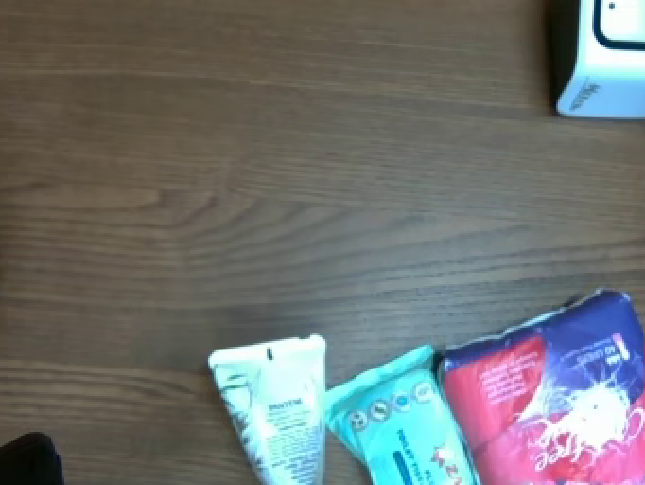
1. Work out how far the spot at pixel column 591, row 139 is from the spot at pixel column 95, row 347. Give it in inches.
15.3
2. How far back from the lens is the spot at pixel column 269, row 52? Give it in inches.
18.5
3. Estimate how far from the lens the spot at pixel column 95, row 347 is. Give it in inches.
16.4
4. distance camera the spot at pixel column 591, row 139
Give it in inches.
18.1
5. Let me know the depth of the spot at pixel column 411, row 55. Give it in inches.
18.6
